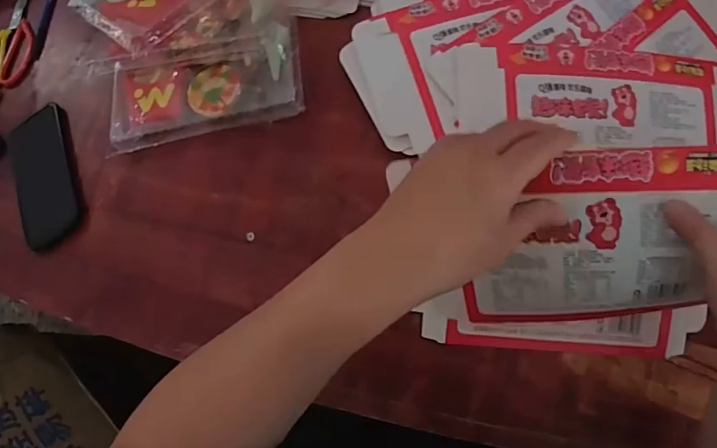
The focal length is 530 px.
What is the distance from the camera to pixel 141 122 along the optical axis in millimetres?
494

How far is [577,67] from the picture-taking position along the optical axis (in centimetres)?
41.6

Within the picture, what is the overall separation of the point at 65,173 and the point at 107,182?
0.172 feet

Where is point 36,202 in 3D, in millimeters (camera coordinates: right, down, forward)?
(-353, -31, 498)

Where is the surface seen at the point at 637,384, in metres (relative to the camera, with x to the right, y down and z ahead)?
(0.246, 0.137, 0.398)

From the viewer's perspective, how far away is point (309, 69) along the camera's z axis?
19.22 inches

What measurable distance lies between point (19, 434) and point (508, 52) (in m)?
0.70

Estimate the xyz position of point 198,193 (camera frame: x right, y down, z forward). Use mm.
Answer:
(-153, -30, 485)

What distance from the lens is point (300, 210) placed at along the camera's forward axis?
1.584 ft

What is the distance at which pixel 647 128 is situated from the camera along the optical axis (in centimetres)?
40.3

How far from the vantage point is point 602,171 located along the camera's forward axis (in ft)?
1.01

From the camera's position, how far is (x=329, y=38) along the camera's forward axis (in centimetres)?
49.5

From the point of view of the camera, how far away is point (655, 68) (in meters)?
0.40

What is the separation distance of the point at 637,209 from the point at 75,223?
51.2 centimetres

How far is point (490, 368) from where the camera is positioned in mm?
422

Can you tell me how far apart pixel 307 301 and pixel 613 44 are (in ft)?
1.15

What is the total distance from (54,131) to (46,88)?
0.258 feet
